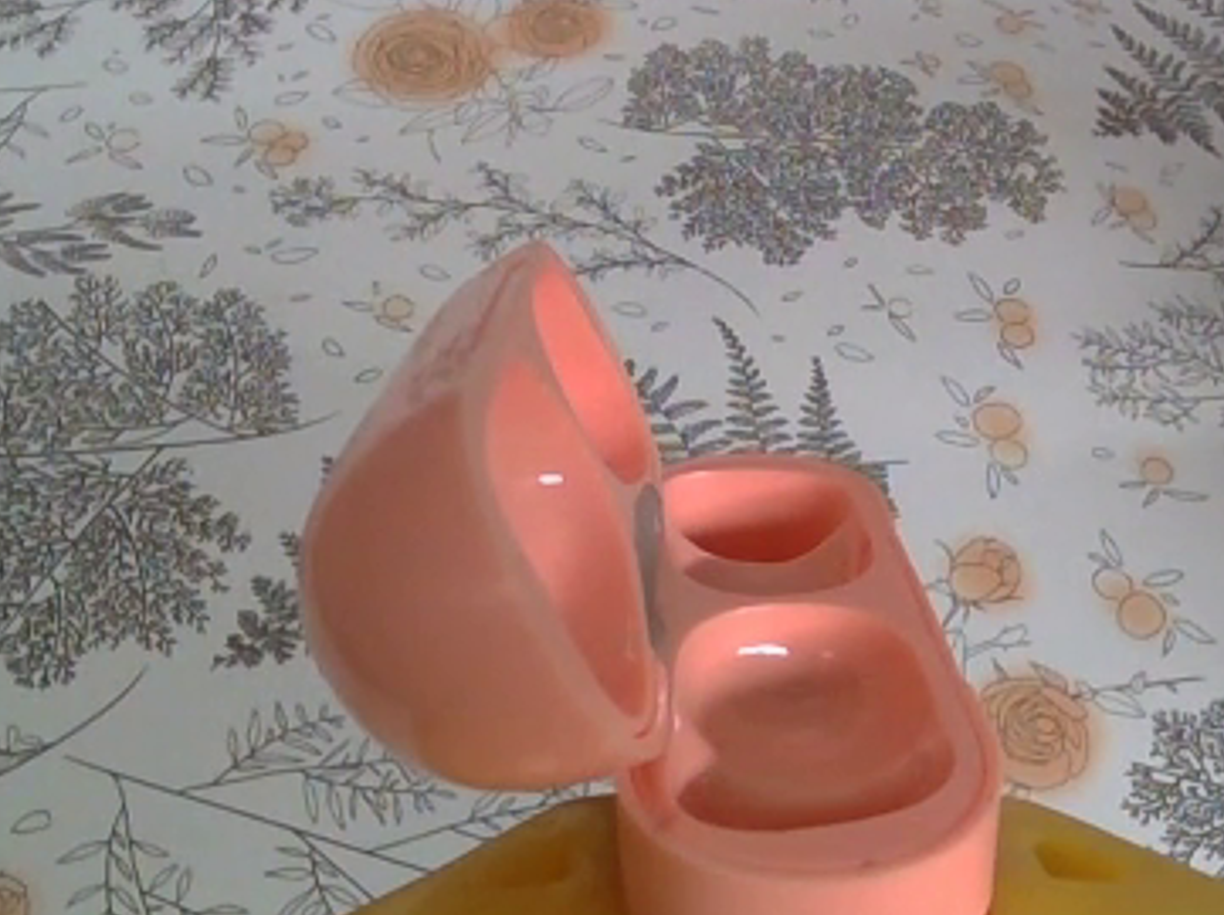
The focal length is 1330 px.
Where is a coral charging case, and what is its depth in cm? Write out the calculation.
Position in the image: (544, 611)
Endpoints: (373, 410), (989, 905)
Size in the image = √((989 − 373)² + (905 − 410)²) = 790 px
Physical size ≈ 4.4 cm
Depth = focal length × physical size ÷ size in the image = 1330 × 4.4 ÷ 790 = 7.4 cm
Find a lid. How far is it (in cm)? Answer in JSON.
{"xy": [483, 526], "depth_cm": 6.9}
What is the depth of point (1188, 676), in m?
0.310
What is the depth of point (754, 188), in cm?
37.9
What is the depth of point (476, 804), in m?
0.272
